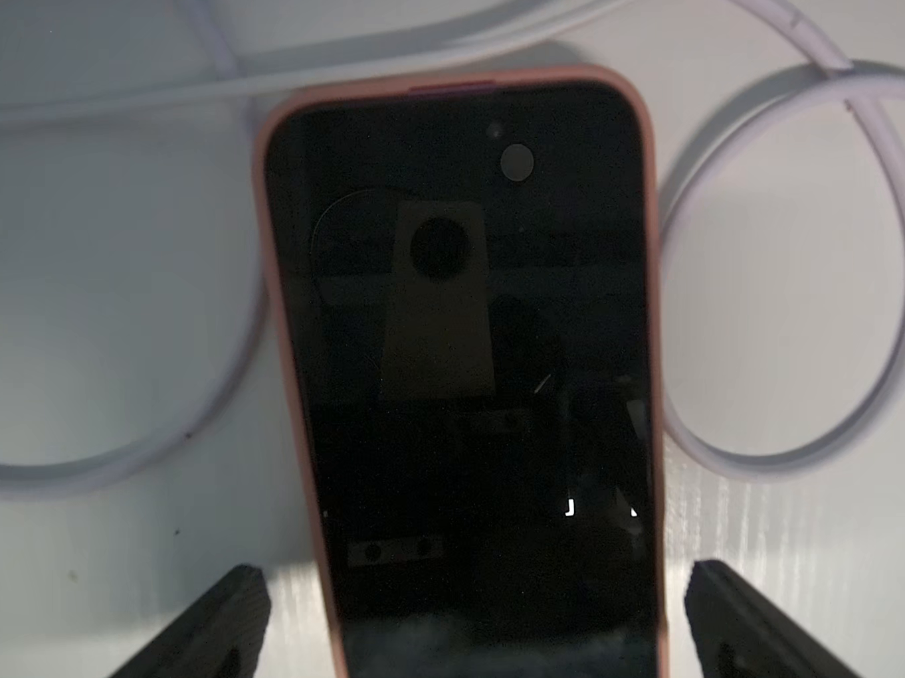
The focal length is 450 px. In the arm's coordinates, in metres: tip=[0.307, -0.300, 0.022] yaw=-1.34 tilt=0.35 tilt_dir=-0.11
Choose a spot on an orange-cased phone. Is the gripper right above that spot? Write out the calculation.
Orange-cased phone: at (462, 338)
Going straight down, the gripper lands at: (481, 557)
Gap right in the picture ≈ -0.004 m
Gap up in the picture ≈ 0.046 m
Picture right, in the arm's axes = (cos(yaw), sin(yaw)) = (cos(-1.34), sin(-1.34)) = (0.229, -0.973)
Picture up, in the arm's axes = (-sin(yaw), cos(yaw)) = (0.973, 0.229)
Move = gap right · picture right + gap up · picture up = -0.004 · (0.229, -0.973) + 0.046 · (0.973, 0.229) = (0.044, 0.014) m
Target = tip + move = (0.307, -0.300) + (0.044, 0.014) = (0.351, -0.286) m
Length of the move = √(0.044² + 0.014²) = 0.046 m
Lined up (within 0.02 m)? 0.046 ≥ 0.02, so no
